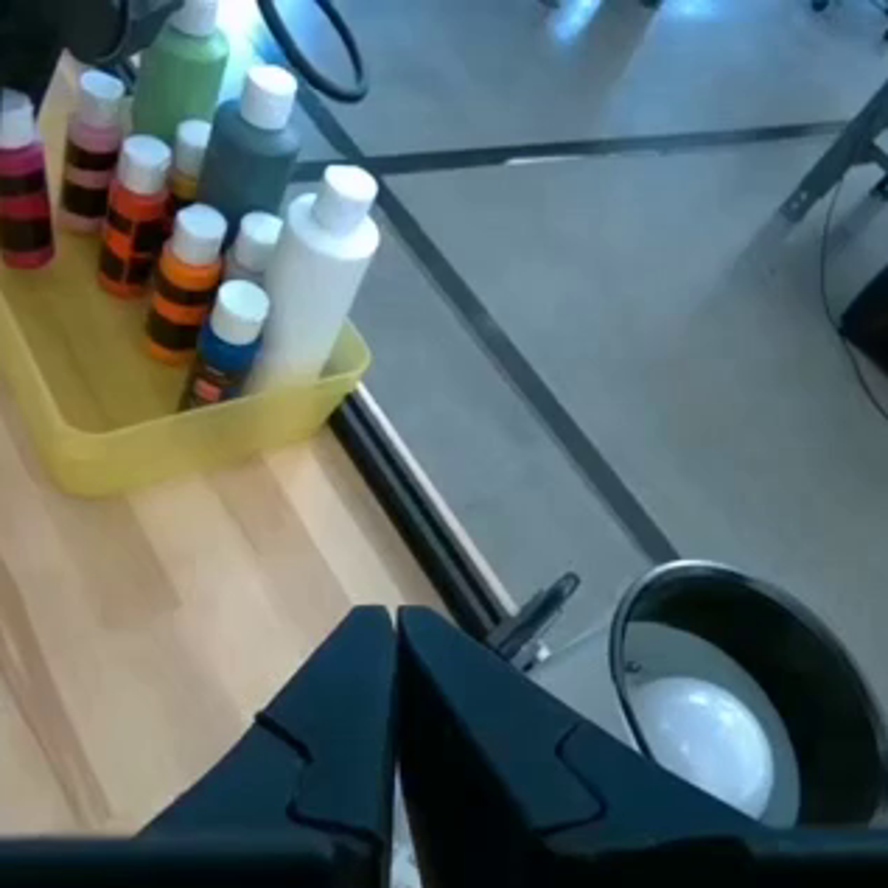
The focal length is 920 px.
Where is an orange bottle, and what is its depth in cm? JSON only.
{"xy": [135, 233], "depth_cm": 54.2}
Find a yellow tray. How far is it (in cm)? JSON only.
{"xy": [96, 393], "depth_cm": 53.0}
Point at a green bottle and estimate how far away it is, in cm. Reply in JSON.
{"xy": [191, 51], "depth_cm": 51.6}
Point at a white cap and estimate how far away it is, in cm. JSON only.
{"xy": [270, 85], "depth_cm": 47.1}
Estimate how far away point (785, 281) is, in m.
2.587
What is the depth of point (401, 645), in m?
0.093
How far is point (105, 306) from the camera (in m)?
0.572
